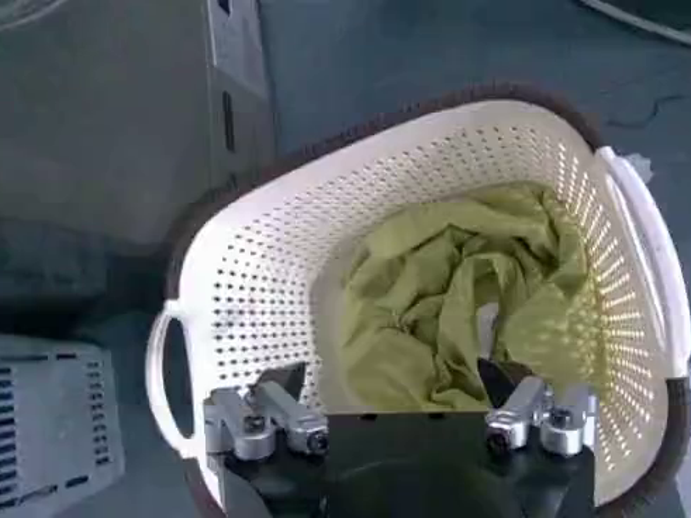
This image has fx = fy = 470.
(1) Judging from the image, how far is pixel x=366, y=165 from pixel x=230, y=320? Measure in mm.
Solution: Approx. 215 millimetres.
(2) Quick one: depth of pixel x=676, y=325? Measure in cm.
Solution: Approx. 27.4 centimetres.
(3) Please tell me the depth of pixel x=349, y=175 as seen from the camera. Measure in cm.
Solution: Approx. 46.9 centimetres.
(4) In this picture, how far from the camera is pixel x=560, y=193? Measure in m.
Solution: Approx. 0.457 metres.
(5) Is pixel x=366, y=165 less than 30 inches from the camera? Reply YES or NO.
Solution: YES.
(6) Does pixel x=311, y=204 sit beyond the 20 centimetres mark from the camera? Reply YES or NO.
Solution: YES.
